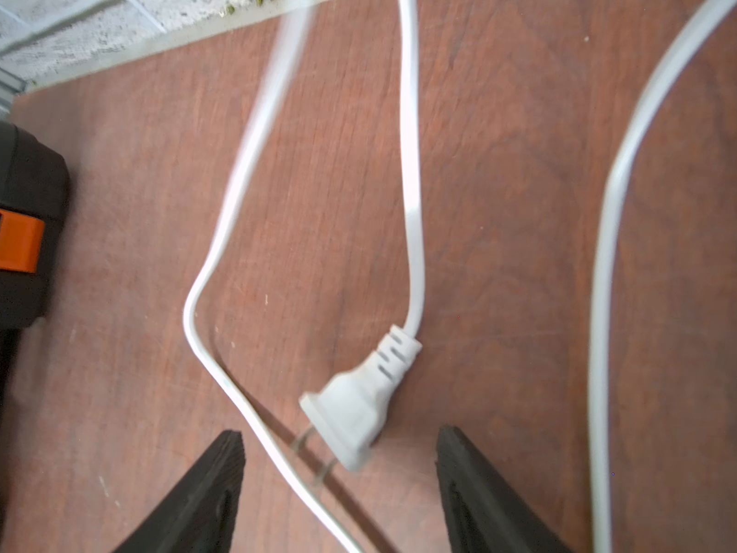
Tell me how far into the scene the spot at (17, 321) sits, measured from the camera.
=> 8.0 inches
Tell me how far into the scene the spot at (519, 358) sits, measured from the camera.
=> 3.9 inches
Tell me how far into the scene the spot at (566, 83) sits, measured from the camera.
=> 4.2 inches
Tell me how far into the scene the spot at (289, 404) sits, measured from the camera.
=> 5.1 inches
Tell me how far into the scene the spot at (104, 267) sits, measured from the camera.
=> 8.0 inches
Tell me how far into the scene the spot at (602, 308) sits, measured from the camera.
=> 3.7 inches
